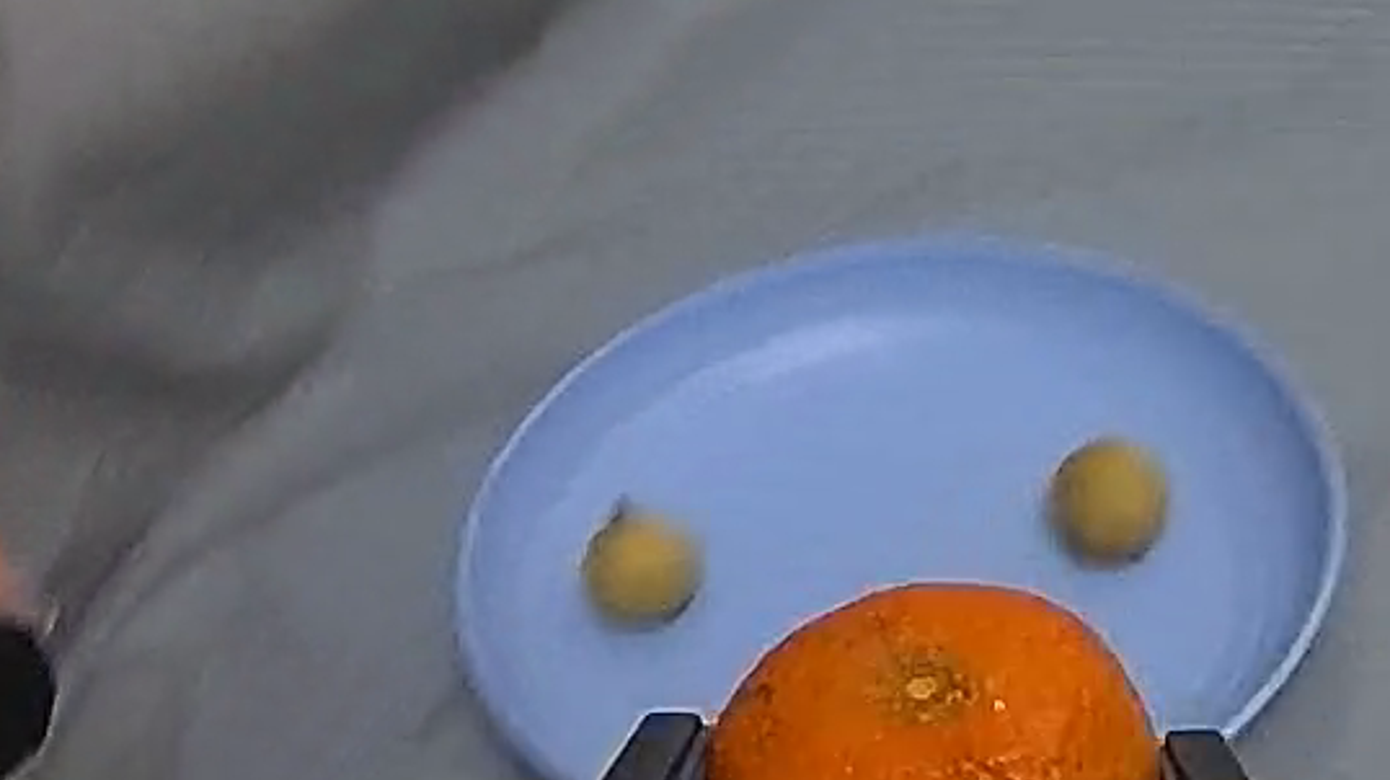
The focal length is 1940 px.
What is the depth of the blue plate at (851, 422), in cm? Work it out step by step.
Real span ≈ 20.3 cm
Edge pixels: (459, 547), (1336, 458)
Apparent span = √((1336 - 459)² + (547 - 458)²) = 882 px
Depth = focal length × real span / apparent span = 1940 × 20.3 / 882 = 44.7 cm
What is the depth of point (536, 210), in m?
0.58
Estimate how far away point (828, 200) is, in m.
0.57
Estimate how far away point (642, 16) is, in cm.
66.4
